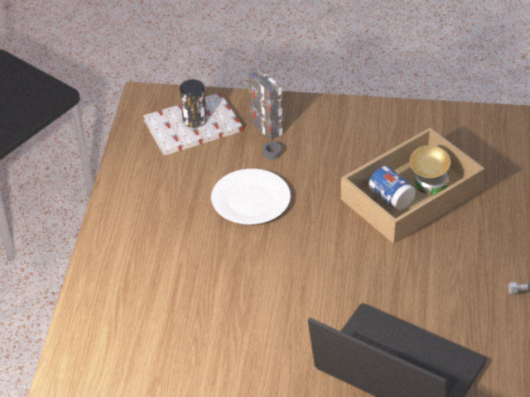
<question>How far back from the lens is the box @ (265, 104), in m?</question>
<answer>3.3</answer>
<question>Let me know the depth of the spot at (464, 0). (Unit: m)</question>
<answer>5.2</answer>
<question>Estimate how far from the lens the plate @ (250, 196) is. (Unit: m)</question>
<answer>3.2</answer>
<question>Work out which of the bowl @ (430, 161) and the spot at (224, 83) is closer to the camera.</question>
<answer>bowl @ (430, 161)</answer>
